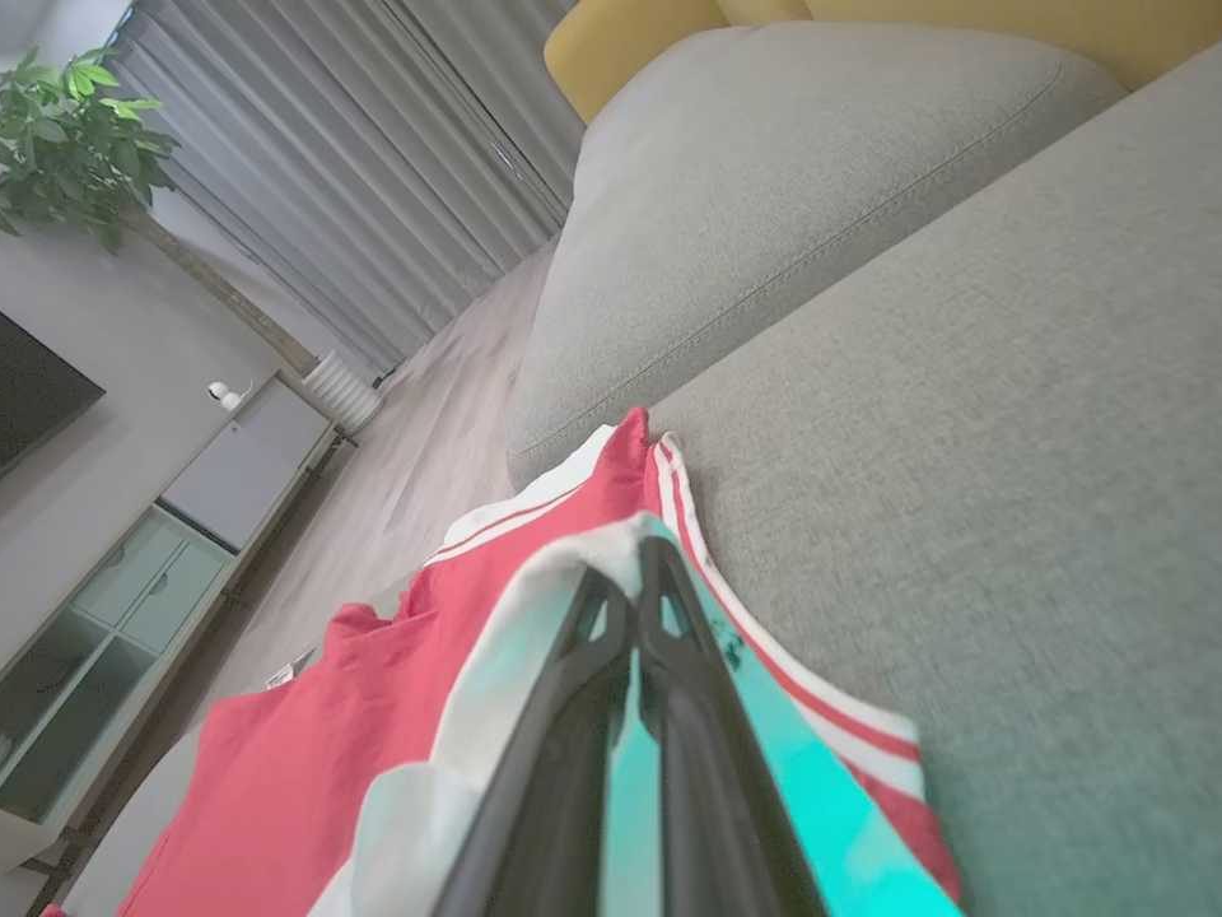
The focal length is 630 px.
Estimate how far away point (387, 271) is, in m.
3.499
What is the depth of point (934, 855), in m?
0.113
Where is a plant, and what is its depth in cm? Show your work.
Pixel: (70, 142)
Endpoints: (58, 220), (87, 51)
Span in the image = √((87 − 58)² + (220 − 51)²) = 171 px
Physical span ≈ 70.3 cm
Depth = focal length × physical span ÷ span in the image = 630 × 70.3 ÷ 171 = 259.0 cm
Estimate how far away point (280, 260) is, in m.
3.434
